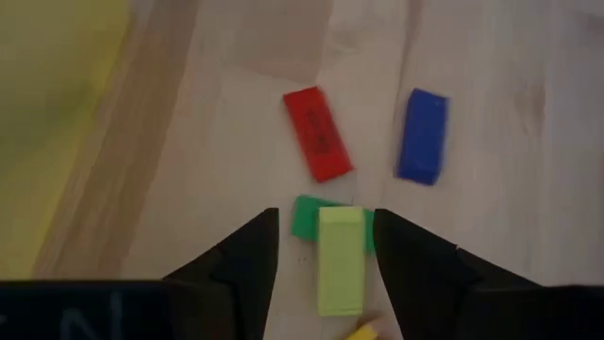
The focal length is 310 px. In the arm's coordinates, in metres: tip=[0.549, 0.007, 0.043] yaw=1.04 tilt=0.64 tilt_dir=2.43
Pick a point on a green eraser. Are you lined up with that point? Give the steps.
Green eraser: pixel (341, 218)
Where the gripper would land if lowered vertically: (317, 234)
Offset right in the image ≈ 0.011 m
Offset up in the image ≈ 0.007 m
Image right, in the arm's axes = (cos(yaw), sin(yaw)) = (cos(1.04), sin(1.04)) = (0.506, 0.862)
Image up, in the arm's axes = (-sin(yaw), cos(yaw)) = (-0.862, 0.506)
Move = offset right × image right + offset up × image up = 0.011 × (0.506, 0.862) + 0.007 × (-0.862, 0.506) = (0.000, 0.013) m
Target = tip + move = (0.549, 0.007) + (0.000, 0.013) = (0.549, 0.020) m
Distance to move = √(0.000² + 0.013²) = 0.013 m
Lined up (within 0.02 m)? 0.013 < 0.02, so yes
